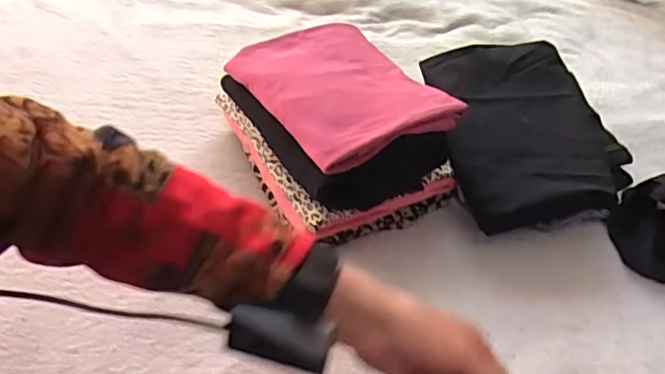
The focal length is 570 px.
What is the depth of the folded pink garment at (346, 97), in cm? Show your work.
Opposite edges: (224, 67), (465, 108)
Actual size: about 28.2 cm
Apparent size = sqrt((465 - 224)^2 + (108 - 67)^2) = 244 px
Distance = focal length * actual size / apparent size = 570 * 28.2 / 244 = 65.9 cm
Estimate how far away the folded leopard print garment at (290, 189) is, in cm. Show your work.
Opposite edges: (222, 113), (455, 184)
Actual size: about 30.6 cm
Apparent size = sqrt((455 - 222)^2 + (184 - 113)^2) = 244 px
Distance = focal length * actual size / apparent size = 570 * 30.6 / 244 = 71.5 cm
